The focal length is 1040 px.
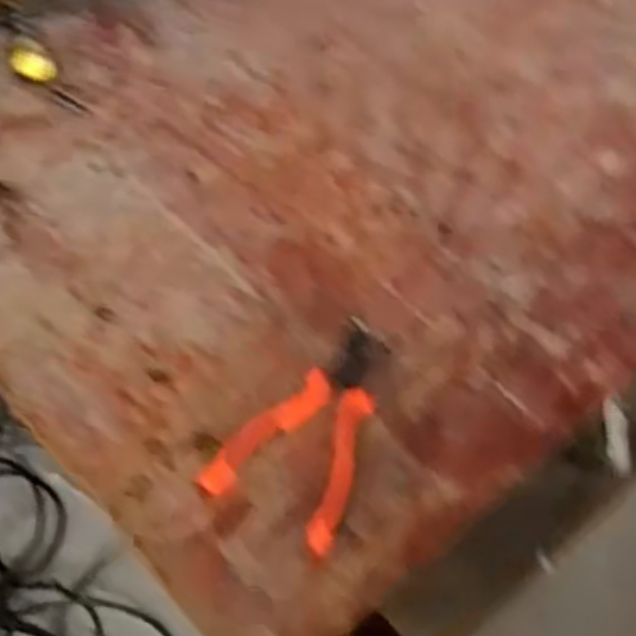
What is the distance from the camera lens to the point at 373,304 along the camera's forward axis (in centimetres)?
79.8

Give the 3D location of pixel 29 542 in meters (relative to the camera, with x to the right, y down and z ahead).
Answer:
(-0.407, 0.317, 1.442)

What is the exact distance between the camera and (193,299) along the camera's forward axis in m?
0.795

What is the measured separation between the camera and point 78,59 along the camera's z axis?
3.015ft

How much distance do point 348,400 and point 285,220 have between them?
0.186 metres

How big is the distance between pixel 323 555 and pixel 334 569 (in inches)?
0.59

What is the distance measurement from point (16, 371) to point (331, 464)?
0.239 meters

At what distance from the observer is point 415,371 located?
2.519ft

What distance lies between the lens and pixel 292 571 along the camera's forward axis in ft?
2.245

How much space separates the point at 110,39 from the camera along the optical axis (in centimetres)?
93.8

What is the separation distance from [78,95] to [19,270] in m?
0.179

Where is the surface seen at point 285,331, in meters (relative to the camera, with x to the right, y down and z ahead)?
(-0.024, 0.011, 0.777)

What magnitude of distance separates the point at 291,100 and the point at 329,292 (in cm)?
20.3

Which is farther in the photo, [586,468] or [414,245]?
[414,245]

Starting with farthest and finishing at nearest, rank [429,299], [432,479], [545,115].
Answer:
[545,115], [429,299], [432,479]

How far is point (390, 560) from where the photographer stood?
66.8cm

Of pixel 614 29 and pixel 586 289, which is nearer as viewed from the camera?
pixel 586 289

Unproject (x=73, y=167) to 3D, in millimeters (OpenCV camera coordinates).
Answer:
(-197, -119, 857)

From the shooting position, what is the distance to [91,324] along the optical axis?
781 millimetres

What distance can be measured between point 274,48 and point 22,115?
0.740 feet

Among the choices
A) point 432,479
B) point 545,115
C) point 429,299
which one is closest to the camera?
point 432,479

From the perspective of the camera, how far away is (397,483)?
71.8cm

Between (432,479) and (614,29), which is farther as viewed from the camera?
(614,29)
